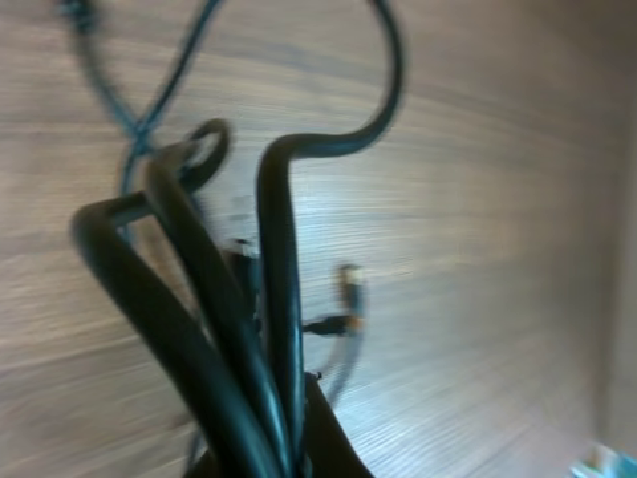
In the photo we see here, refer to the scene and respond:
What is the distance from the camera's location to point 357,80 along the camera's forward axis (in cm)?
31.1

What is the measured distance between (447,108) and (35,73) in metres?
0.32

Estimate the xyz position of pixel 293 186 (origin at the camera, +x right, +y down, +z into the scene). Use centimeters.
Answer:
(-1.7, -3.4, 28.4)

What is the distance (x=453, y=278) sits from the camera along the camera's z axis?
1.398ft

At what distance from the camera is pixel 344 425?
345mm

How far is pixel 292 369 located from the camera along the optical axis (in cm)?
7.5

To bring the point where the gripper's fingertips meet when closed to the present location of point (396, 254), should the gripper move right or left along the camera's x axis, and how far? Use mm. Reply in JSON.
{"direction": "right", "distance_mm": 72}

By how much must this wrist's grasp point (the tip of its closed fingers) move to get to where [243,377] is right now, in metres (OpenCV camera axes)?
(-0.004, -0.012, -0.027)

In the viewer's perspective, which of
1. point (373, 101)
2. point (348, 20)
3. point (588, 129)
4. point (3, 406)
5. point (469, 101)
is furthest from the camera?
point (588, 129)

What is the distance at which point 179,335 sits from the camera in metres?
0.06

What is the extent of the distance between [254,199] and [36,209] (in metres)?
0.12

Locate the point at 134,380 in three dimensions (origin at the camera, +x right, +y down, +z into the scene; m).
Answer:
(-0.100, 0.077, 0.226)

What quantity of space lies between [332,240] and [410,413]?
0.662 ft

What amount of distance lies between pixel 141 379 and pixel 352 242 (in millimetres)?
173

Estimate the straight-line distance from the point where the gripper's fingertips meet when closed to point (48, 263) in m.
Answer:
0.15

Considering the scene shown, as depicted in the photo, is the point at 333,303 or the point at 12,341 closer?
the point at 12,341

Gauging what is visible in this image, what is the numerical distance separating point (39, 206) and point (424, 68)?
0.30 metres

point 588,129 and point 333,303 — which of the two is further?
point 588,129

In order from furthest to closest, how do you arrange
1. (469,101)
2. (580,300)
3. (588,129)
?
(580,300), (588,129), (469,101)

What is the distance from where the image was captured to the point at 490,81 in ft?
1.41

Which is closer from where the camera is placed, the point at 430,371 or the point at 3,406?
the point at 3,406

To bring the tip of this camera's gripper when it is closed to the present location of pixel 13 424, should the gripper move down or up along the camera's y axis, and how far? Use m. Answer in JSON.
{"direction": "down", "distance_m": 0.053}

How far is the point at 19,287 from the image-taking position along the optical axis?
0.605 ft

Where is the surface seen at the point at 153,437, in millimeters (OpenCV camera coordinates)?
(-94, 113, 236)

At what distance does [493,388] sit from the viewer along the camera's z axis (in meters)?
0.51

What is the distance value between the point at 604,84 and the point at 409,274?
0.48m

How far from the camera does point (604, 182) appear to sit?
679 mm
